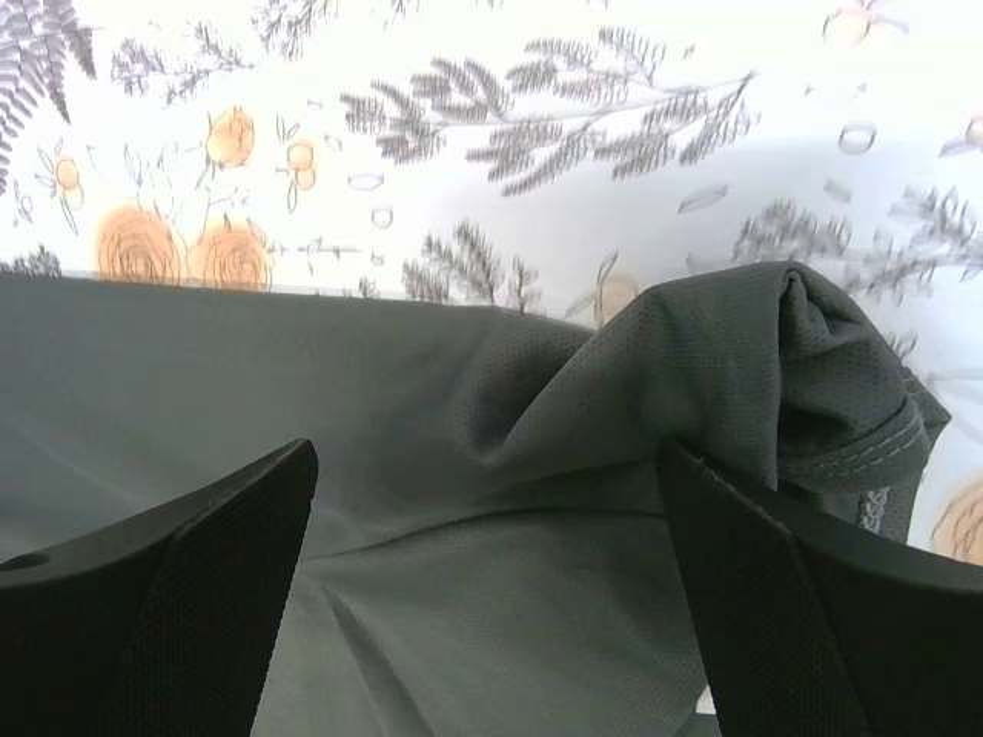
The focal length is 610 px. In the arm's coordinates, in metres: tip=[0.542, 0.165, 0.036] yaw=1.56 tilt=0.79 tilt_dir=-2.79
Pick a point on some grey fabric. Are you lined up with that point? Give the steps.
Grey fabric: pixel (486, 587)
Spot straight below the gripper: (492, 448)
Offset right in the picture ≈ -0.005 m
Offset up in the picture ≈ -0.042 m
Picture right, in the arm's axes = (cos(yaw), sin(yaw)) = (cos(1.56), sin(1.56)) = (0.011, 1.000)
Picture up, in the arm's axes = (-sin(yaw), cos(yaw)) = (-1.000, 0.011)
Move = offset right × picture right + offset up × picture up = -0.005 × (0.011, 1.000) + (-0.042) × (-1.000, 0.011) = (0.042, -0.005) m
Goal = tip + move = (0.542, 0.165) + (0.042, -0.005) = (0.584, 0.160) m
Length of the move = √(0.042² + (-0.005)²) = 0.042 m
Lined up (within 0.02 m)? 0.042 ≥ 0.02, so no
